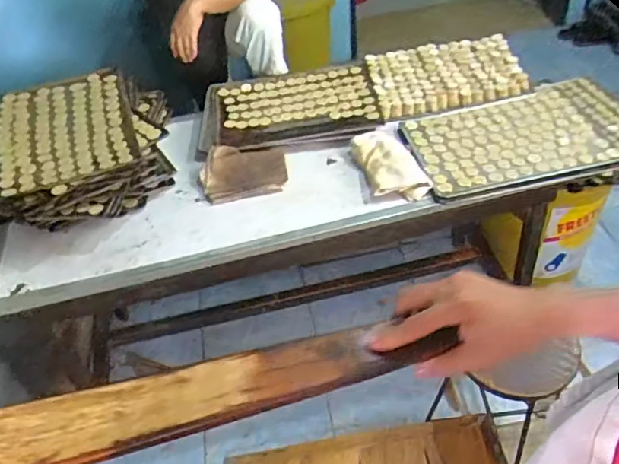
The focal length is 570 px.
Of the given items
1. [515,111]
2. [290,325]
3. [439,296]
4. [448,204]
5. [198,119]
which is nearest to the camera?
[439,296]

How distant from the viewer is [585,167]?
4.516 ft

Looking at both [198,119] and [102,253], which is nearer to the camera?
[102,253]

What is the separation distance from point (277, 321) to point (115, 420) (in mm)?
1515

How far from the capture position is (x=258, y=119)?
5.285ft

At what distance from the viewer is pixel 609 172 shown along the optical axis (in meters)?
1.481

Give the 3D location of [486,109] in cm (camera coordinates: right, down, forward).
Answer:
(48.8, -33.9, 157.4)

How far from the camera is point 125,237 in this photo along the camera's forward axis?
54.34 inches

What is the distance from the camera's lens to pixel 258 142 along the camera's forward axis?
1.535m

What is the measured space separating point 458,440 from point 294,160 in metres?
0.868

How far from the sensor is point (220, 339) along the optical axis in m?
1.970

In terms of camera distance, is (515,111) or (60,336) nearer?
(60,336)

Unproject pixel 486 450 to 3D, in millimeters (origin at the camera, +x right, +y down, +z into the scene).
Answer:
(473, 585, 1524)

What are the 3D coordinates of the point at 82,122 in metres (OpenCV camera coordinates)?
(-0.564, -0.271, 1.415)

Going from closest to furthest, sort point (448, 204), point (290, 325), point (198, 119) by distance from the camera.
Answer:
point (448, 204) → point (198, 119) → point (290, 325)

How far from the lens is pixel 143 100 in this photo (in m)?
1.563

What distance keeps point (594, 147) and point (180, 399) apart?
49.33 inches

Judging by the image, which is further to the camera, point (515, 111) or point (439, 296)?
point (515, 111)

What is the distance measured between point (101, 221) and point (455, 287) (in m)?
1.101

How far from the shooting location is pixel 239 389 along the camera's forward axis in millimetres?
507

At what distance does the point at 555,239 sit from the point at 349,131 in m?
0.799

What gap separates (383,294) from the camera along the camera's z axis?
1992 millimetres

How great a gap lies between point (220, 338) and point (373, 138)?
0.906m
